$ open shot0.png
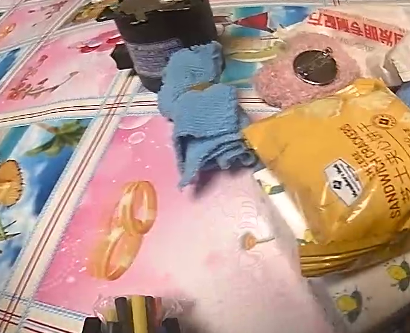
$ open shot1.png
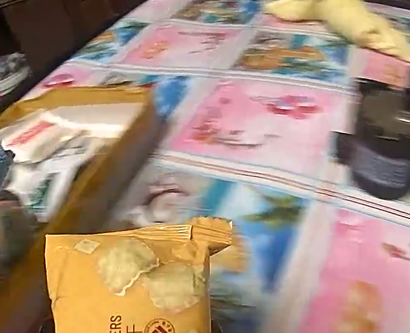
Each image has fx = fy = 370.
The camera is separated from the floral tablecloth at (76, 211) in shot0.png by eighteen centimetres.
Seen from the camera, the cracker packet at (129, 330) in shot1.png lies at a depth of nine centimetres.
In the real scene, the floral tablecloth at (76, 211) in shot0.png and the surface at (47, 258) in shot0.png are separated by three centimetres, point to point.
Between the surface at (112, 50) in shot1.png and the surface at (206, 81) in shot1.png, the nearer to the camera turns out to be the surface at (206, 81) in shot1.png.
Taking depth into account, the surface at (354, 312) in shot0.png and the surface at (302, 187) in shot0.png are four centimetres apart.
